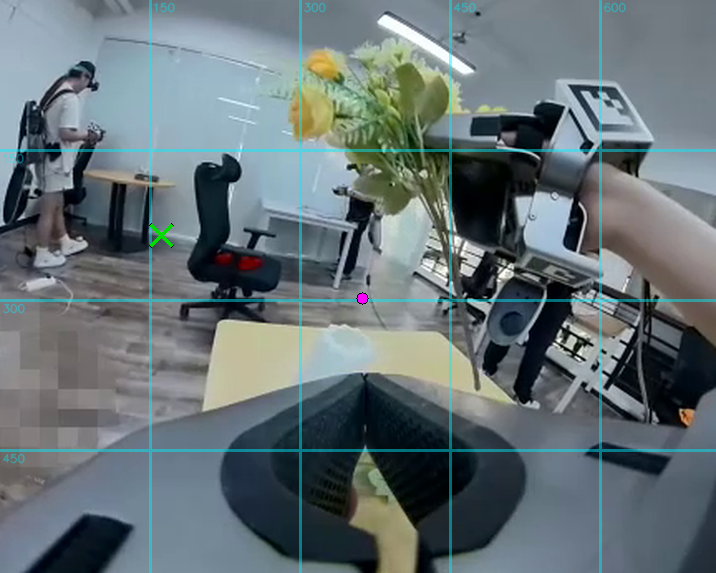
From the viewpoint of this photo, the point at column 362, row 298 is 3.06 m away.
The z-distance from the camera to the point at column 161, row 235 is 2.92 m.
